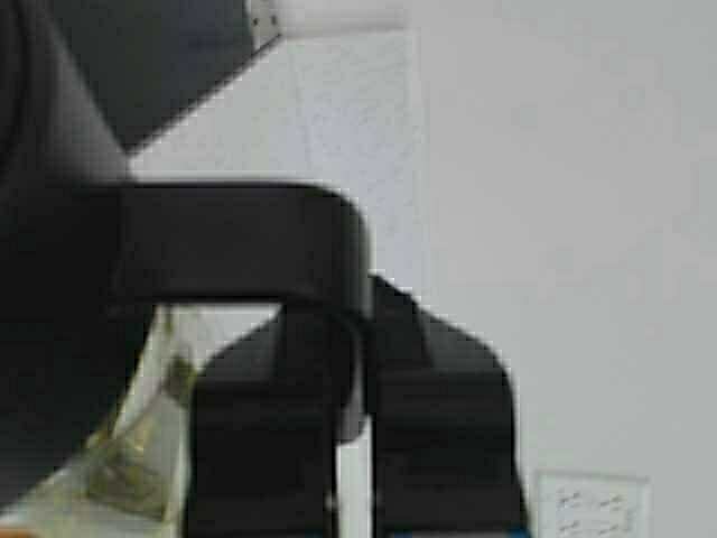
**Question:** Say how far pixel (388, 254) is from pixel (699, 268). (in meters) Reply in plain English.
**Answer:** A straight line from pixel (388, 254) to pixel (699, 268) would be 0.230 m long.

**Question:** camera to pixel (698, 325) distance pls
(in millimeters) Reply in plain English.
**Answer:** The range from the camera to pixel (698, 325) is 543 mm.

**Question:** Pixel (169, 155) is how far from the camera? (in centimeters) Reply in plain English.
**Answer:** Measured from the camera, pixel (169, 155) is 38.6 cm away.

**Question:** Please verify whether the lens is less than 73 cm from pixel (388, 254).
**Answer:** yes

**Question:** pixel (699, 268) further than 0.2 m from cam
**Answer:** yes

